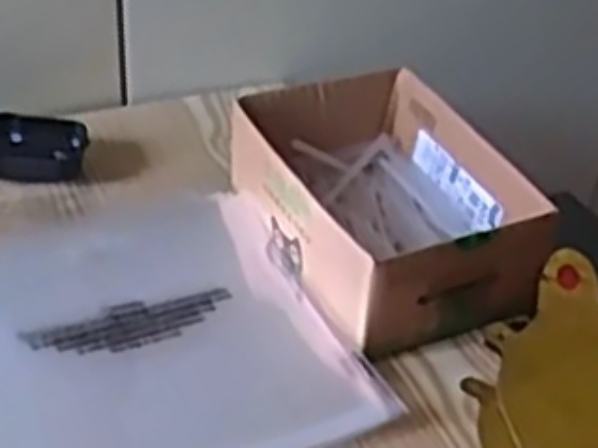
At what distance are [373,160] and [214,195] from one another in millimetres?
108

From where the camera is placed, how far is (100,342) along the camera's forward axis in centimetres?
63.5

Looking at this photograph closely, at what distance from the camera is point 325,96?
76.8cm

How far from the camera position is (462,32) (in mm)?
965

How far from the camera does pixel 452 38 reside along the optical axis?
96.6 cm

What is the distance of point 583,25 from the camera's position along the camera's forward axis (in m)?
1.007

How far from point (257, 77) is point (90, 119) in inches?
5.68

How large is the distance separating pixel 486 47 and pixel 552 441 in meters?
0.462

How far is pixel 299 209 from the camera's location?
65.2 centimetres

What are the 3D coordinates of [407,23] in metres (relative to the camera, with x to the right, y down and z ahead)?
(0.088, -0.160, 0.942)

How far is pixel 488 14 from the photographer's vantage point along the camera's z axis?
0.962 meters

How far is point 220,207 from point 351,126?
10.2cm

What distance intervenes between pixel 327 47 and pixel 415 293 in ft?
1.159

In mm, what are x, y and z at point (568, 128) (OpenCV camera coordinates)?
(242, -86, 1042)

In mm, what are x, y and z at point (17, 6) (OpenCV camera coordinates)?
(-190, -146, 805)

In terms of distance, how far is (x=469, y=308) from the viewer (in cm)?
65.4

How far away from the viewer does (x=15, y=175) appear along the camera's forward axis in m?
0.764

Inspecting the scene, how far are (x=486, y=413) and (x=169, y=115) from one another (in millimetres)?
364
